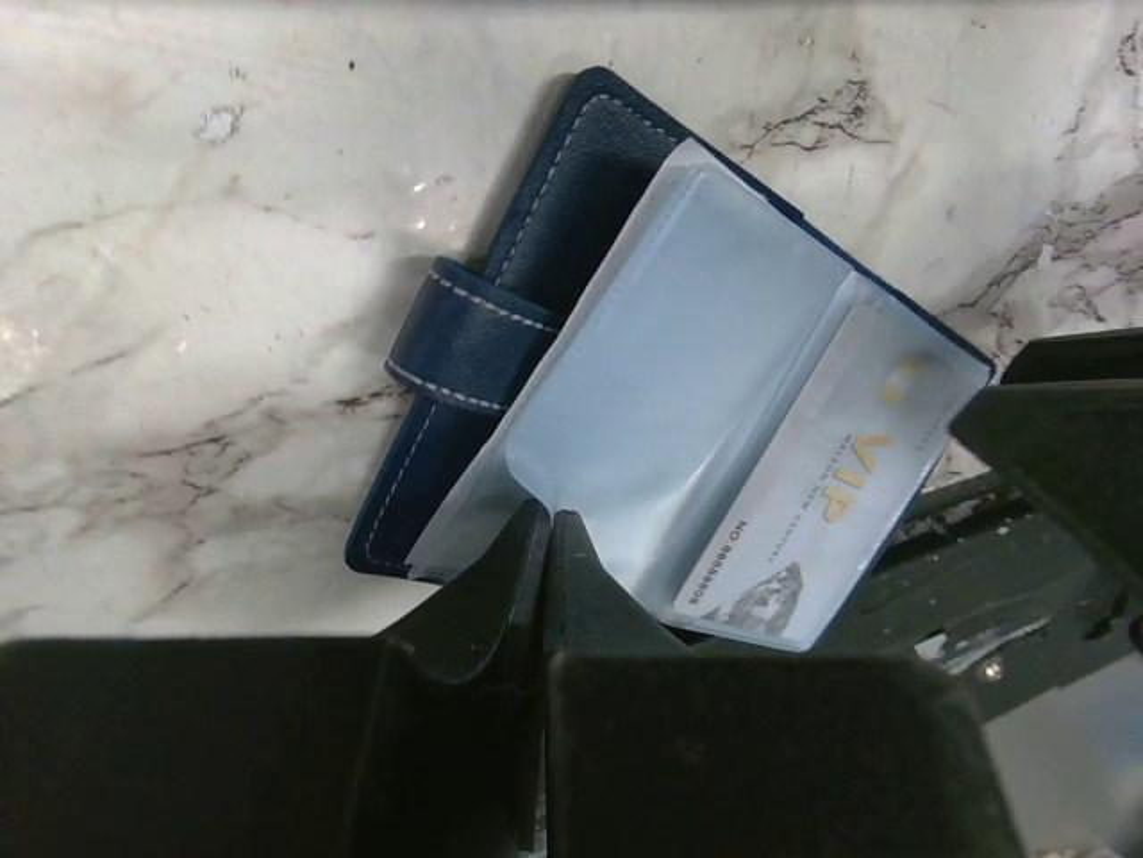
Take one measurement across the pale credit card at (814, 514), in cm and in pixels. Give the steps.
True size ≈ 9.1 cm
Edges: (739, 638), (926, 330)
Size in the image = √((926 - 739)² + (638 - 330)²) = 360 px
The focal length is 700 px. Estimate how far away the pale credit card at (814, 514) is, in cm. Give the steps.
Distance from the camera = focal length × true size / size in the image = 700 × 9.1 / 360 = 17.7 cm
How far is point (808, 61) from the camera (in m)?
0.14
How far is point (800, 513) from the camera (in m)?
0.18
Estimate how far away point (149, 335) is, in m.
0.11
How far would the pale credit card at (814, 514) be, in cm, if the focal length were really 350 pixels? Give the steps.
Distance from the camera = focal length × true size / size in the image = 350 × 9.1 / 360 = 8.8 cm
